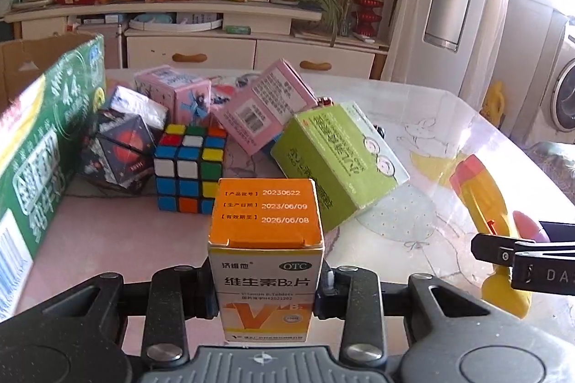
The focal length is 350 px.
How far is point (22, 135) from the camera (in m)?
0.170
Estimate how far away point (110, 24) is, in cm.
114.1
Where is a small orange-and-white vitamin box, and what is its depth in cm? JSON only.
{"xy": [266, 243], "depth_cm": 9.1}
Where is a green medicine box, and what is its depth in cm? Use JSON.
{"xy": [336, 160], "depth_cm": 22.2}
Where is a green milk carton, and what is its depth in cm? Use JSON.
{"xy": [11, 174], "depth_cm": 15.8}
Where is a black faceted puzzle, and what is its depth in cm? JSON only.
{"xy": [121, 151], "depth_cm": 22.4}
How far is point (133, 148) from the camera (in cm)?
23.1
